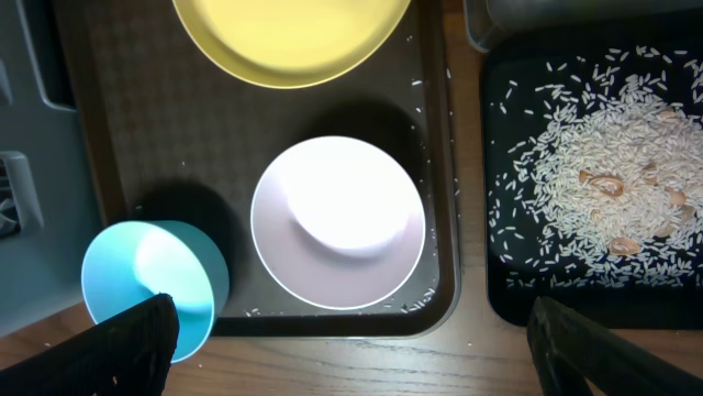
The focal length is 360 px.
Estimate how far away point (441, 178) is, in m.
0.264
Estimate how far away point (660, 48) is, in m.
0.225
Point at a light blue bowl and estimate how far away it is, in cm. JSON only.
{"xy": [113, 287], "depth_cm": 30.8}
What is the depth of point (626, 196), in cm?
23.8
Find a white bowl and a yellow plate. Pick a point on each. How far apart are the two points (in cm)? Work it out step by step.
White bowl: at (337, 212), depth ≈ 28.1 cm
Yellow plate: at (283, 43), depth ≈ 26.8 cm
Offset in the image plane ≈ 13.4 cm
Depth offset = 28.1 − 26.8 = 1.3 cm
Total distance = √(offset in the image plane² + depth offset²) = √(13.4² + 1.3²) = 13.5 cm
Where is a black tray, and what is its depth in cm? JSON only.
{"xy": [189, 130], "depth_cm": 29.7}
